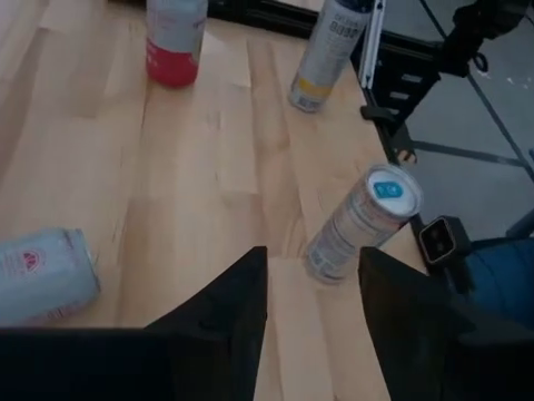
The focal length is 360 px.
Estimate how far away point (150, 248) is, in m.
0.34
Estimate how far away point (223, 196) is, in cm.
40.1
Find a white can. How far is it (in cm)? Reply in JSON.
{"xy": [324, 49], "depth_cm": 45.6}
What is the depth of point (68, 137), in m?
0.38
